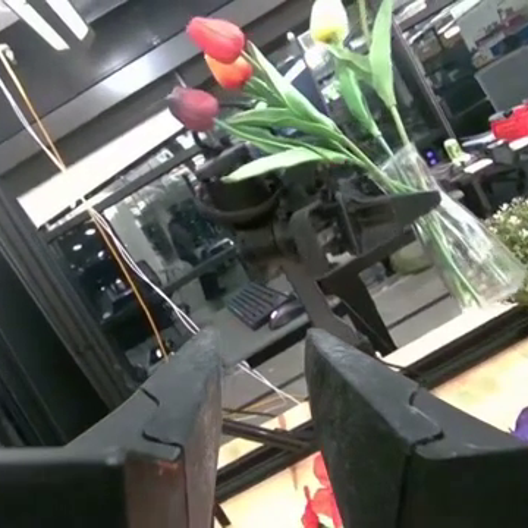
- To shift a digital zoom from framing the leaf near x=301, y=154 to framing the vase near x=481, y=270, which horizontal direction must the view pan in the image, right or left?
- Right
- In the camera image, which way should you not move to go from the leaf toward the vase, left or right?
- Left
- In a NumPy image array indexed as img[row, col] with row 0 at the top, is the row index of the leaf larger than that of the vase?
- No
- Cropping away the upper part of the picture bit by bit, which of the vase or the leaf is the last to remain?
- The vase
